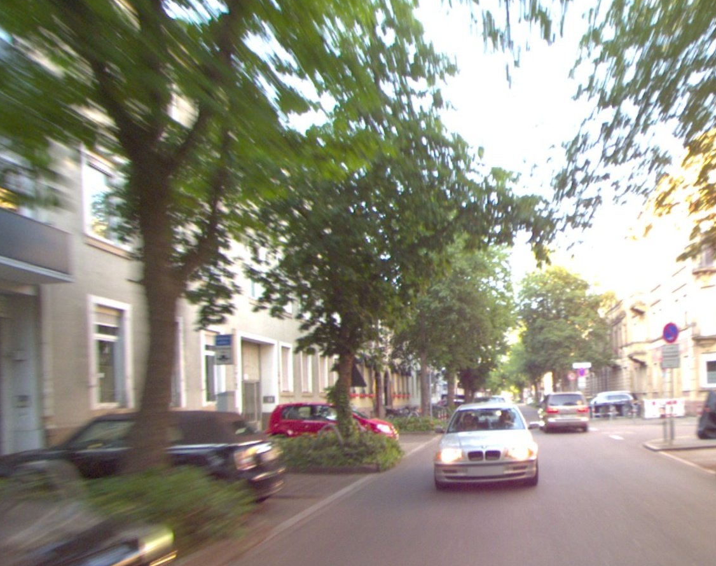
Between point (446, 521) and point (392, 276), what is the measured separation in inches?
282

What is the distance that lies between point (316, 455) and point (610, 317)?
46.9 meters

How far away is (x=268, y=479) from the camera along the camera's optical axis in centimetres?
846

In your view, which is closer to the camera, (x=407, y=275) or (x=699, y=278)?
(x=407, y=275)

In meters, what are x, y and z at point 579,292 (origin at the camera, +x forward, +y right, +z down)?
(43.60, 17.17, 0.26)

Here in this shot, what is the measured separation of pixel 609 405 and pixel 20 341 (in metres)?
26.4

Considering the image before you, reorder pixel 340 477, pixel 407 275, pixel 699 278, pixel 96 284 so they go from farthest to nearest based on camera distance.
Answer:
pixel 699 278 > pixel 96 284 > pixel 407 275 > pixel 340 477

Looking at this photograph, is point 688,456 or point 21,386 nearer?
point 688,456

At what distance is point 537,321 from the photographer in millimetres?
44953

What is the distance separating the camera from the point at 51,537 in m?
4.26

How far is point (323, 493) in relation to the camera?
1036 cm

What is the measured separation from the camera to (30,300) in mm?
14271

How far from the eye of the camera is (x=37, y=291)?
46.9 feet

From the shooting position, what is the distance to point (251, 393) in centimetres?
2463

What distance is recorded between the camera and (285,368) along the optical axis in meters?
26.9

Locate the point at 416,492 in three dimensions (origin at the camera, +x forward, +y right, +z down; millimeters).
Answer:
(9821, 956, 3578)

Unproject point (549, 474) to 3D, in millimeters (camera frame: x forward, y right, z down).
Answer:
(10599, 3681, 3679)

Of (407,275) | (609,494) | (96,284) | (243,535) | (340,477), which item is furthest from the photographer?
(96,284)

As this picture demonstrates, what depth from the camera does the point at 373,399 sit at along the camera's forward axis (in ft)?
135

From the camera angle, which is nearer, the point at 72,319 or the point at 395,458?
the point at 395,458

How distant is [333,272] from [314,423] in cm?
605

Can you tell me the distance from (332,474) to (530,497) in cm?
492

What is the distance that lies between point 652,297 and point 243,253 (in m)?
36.8
